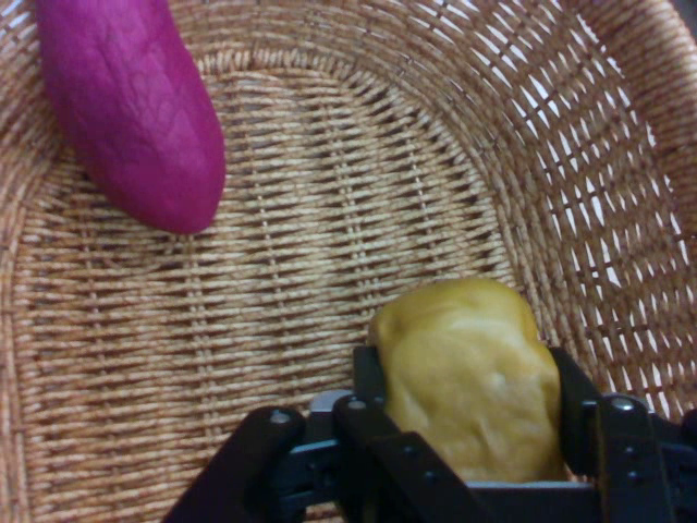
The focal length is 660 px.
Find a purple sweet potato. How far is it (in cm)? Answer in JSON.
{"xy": [131, 109], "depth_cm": 19.7}
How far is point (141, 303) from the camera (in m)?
0.23
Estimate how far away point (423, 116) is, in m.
0.25
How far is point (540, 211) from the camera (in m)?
0.23
